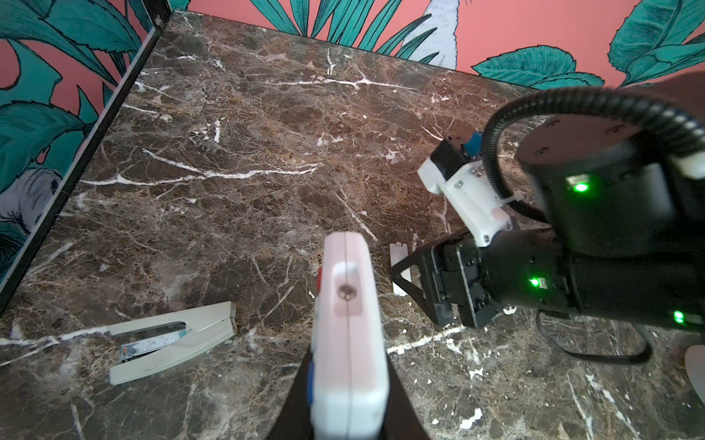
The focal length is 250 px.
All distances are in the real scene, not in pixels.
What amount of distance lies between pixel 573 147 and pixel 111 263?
0.398m

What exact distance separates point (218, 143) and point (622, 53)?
2.758 feet

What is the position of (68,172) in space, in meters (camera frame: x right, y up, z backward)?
(-0.377, 0.050, -0.337)

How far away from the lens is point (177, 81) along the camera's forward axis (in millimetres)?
383

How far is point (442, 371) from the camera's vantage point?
283 millimetres

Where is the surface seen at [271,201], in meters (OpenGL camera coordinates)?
(-0.099, 0.014, -0.330)

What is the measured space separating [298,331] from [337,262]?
233mm

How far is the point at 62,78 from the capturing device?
0.319 m

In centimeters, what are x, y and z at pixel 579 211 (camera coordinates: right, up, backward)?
(11.3, 0.0, -11.9)

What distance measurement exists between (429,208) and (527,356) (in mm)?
213

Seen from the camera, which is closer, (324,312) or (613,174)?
(324,312)

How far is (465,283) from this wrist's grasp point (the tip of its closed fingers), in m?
0.136

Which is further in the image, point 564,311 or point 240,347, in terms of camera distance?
point 240,347

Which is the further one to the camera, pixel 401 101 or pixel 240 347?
pixel 401 101

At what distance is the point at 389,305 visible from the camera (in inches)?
11.91

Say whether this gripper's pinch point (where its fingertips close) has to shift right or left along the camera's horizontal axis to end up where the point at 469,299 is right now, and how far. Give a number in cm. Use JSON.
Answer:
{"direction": "right", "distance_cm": 9.8}

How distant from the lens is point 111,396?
0.223 meters

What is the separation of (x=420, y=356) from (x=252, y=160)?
319 millimetres

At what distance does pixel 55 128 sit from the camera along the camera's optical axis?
31.7 cm

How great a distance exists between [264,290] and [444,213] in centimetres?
27.2

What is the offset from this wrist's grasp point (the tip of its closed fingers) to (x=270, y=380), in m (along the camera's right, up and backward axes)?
(-0.075, -0.108, -0.156)

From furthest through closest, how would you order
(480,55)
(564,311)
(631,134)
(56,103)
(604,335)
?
1. (480,55)
2. (604,335)
3. (56,103)
4. (564,311)
5. (631,134)

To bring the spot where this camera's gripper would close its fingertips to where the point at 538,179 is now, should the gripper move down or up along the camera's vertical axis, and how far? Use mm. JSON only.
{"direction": "up", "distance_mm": 66}

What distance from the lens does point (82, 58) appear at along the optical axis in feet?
1.133

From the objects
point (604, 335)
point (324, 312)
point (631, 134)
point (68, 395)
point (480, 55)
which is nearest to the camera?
point (324, 312)

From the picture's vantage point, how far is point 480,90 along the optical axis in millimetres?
524

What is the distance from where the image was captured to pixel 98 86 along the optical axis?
375 millimetres
